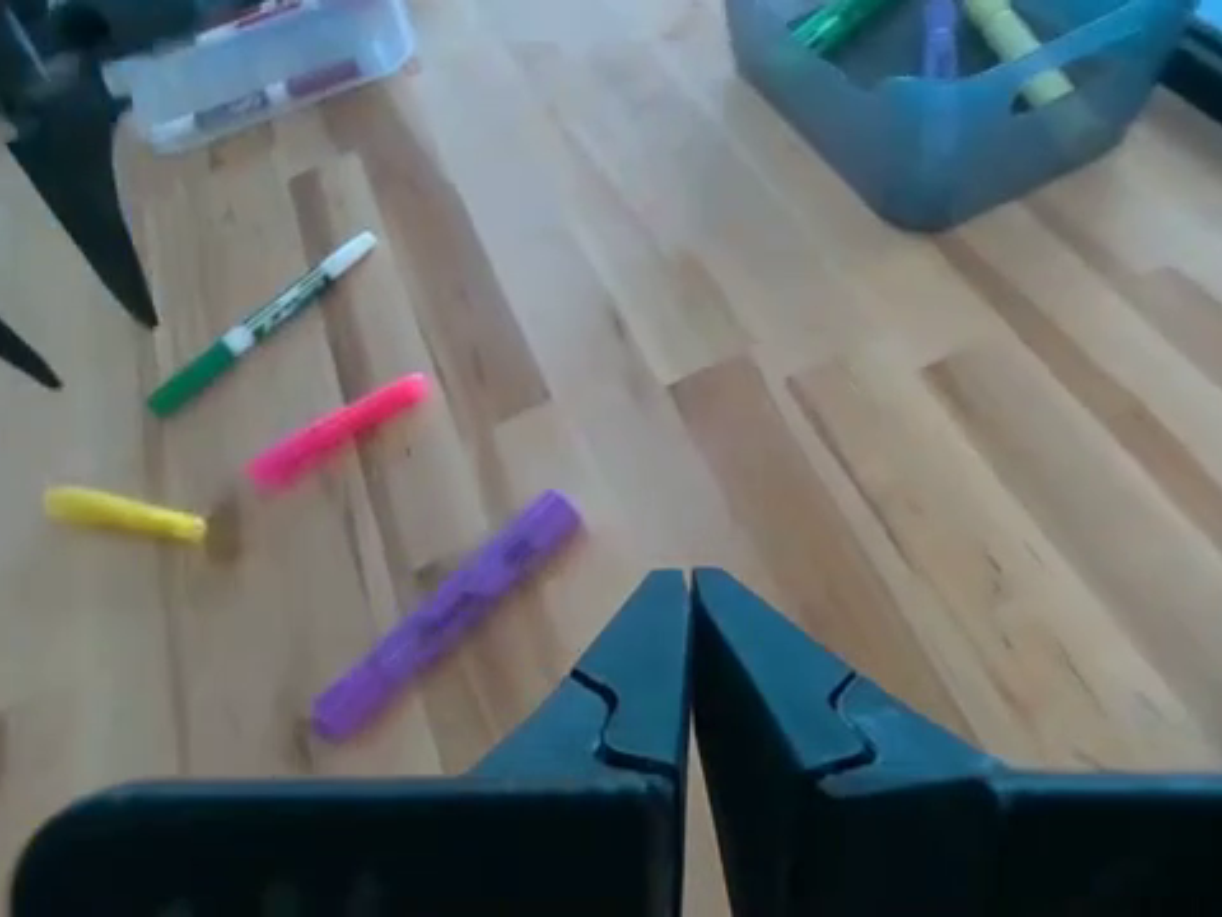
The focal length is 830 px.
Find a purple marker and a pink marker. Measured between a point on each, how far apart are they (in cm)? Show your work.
Purple marker: at (525, 546), depth ≈ 31.8 cm
Pink marker: at (327, 434), depth ≈ 36.1 cm
Gap across the image ≈ 10.1 cm
Depth gap = 36.1 - 31.8 = 4.3 cm
Total distance = √(gap across the image² + depth gap²) = √(10.1² + 4.3²) = 11.0 cm
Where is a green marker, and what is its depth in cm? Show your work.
Location: (271, 317)
Edge pixels: (152, 411), (373, 234)
Size in pixels = √((373 - 152)² + (411 - 234)²) = 283 px
Physical size ≈ 13.9 cm
Depth = focal length × physical size / size in pixels = 830 × 13.9 / 283 = 40.8 cm
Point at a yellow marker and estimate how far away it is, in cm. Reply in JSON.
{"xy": [77, 505], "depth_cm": 36.9}
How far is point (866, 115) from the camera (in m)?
0.335
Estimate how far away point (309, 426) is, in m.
0.365
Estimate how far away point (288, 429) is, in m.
0.377
